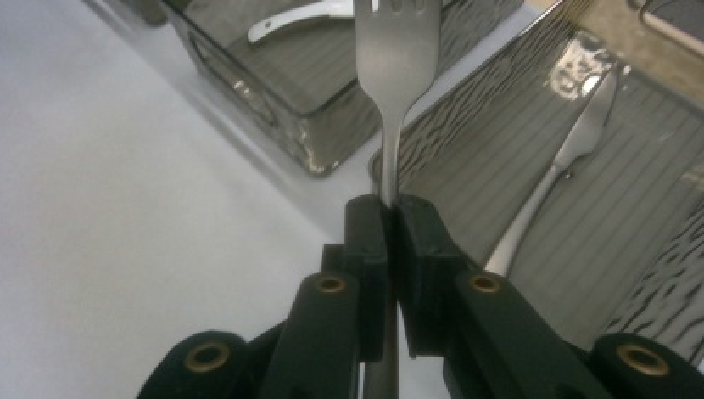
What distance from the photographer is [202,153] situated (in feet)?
0.885

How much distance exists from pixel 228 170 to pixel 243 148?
0.066 feet

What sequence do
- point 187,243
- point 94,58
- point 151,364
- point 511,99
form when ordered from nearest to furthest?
point 151,364, point 187,243, point 511,99, point 94,58

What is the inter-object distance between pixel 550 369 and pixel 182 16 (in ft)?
0.828

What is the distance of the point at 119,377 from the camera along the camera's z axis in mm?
212

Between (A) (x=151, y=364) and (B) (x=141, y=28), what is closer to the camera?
(A) (x=151, y=364)

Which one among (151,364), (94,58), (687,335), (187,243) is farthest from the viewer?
(94,58)

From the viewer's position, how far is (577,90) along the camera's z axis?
0.950 ft

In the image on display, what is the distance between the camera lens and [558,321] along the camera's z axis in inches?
8.73

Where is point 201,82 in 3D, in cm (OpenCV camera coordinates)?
(-12.1, -9.4, 29.6)

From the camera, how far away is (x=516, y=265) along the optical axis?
0.773ft

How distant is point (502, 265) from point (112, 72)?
333mm

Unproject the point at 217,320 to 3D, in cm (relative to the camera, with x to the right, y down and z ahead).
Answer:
(-8.1, 7.3, 22.4)

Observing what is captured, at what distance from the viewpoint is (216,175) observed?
26.3 cm

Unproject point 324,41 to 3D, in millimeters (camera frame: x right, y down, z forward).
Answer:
(-23, -132, 309)

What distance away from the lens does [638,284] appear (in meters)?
0.228

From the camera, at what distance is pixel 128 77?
0.979 feet

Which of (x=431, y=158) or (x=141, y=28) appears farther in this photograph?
(x=141, y=28)

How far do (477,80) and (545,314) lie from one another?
0.481 feet

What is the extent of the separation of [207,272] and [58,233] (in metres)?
0.108

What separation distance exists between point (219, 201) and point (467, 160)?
177 millimetres

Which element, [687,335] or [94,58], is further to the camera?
[94,58]

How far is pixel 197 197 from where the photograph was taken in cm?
25.6
